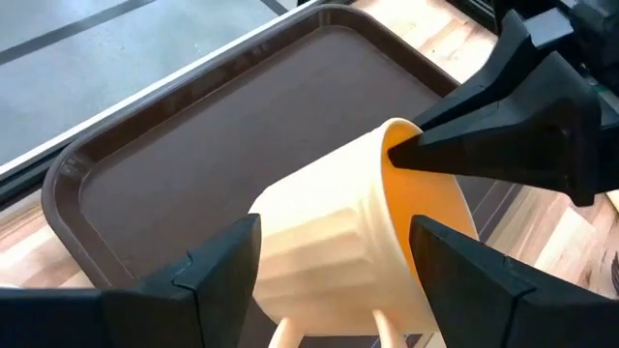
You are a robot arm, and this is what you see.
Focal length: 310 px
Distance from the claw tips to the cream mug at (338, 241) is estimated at 0.004 m.
